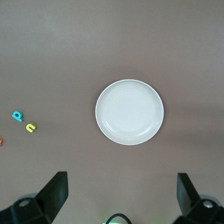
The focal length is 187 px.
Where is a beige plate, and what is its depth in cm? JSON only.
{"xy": [130, 112], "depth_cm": 56.3}
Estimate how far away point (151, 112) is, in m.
0.561
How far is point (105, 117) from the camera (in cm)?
56.5
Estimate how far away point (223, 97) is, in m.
0.552
